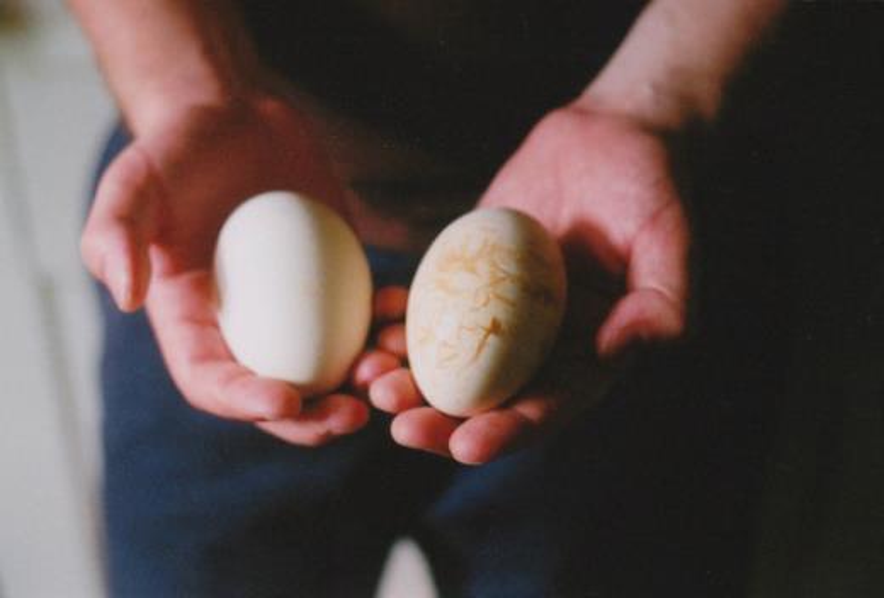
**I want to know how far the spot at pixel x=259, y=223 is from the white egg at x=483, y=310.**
Approximately 4.1 inches.

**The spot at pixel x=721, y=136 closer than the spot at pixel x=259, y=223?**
No.

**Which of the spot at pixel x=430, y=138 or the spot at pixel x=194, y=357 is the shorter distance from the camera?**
The spot at pixel x=194, y=357.

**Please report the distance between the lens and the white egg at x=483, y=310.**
Approximately 19.7 inches.

